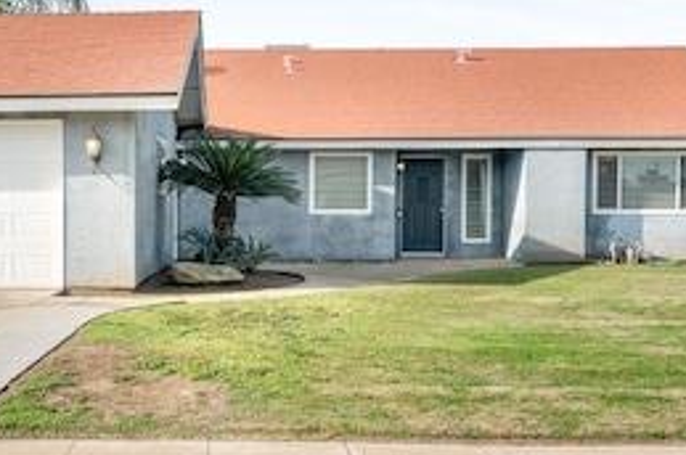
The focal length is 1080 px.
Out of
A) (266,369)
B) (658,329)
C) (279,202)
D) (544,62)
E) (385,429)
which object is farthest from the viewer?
(544,62)

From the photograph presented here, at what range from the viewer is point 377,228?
72.0 ft

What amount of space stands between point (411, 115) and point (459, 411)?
15.6 meters

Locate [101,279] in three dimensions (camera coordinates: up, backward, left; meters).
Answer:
(-0.72, -14.67, 3.34)

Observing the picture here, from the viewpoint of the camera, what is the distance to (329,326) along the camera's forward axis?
11345 mm

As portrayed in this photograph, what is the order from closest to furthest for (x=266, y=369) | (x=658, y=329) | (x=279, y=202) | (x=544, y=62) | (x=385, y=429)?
(x=385, y=429) < (x=266, y=369) < (x=658, y=329) < (x=279, y=202) < (x=544, y=62)

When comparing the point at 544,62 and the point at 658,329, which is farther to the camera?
the point at 544,62

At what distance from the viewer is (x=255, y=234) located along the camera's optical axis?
21.8 meters

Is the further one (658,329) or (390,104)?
(390,104)

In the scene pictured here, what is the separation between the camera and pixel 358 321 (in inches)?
465

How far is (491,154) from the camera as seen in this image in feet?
76.5

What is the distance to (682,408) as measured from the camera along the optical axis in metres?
7.81

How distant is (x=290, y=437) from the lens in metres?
6.76

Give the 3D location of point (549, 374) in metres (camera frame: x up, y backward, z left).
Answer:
(-1.18, -8.94, -1.63)

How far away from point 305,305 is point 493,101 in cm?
1127

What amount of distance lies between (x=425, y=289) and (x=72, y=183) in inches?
203

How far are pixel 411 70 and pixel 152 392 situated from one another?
18.4 m

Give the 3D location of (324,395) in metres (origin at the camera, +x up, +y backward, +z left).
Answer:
(-1.23, -7.89, 0.14)

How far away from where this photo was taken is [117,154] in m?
14.7

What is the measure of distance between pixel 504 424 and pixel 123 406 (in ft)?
8.44

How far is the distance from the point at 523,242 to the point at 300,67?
6.91 m

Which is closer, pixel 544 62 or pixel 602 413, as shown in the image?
pixel 602 413

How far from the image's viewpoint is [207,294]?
1485 cm
